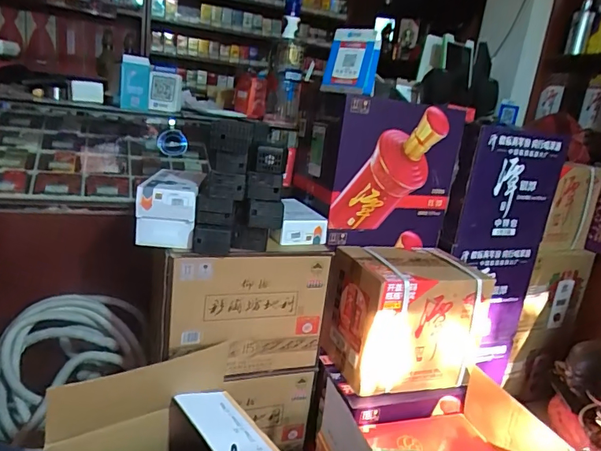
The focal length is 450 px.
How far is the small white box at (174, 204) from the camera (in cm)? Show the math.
Edges: (171, 169), (171, 248)
Physical size: about 17.6 cm
Size in pixels = 248 - 169 = 79 px
Depth = focal length * physical size / size in pixels = 450 * 17.6 / 79 = 100.3 cm
